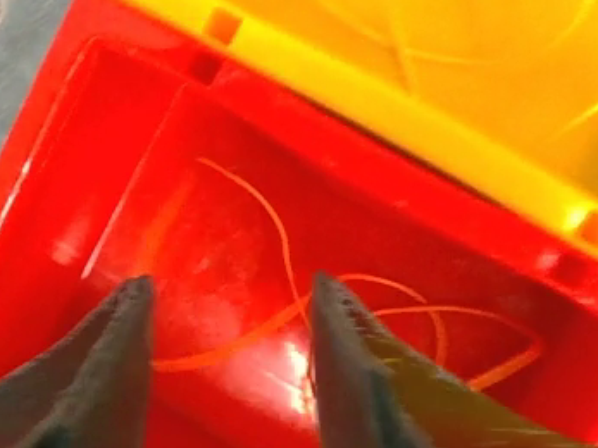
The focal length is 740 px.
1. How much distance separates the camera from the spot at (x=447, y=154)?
About 6.2 inches
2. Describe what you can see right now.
Dark, blurry gripper fingers are over a glossy red bin with thin orange curved lines or strands in it, next to a yellow-orange bin.
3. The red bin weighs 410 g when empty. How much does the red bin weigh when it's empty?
The red bin weighs 410 g when empty.
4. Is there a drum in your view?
No, there is no drum in view.
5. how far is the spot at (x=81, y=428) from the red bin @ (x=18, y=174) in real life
About 4.1 inches
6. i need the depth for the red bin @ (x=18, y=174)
About 6.6 inches
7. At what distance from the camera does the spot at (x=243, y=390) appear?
About 9.7 inches
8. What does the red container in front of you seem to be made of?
Shiny plastic
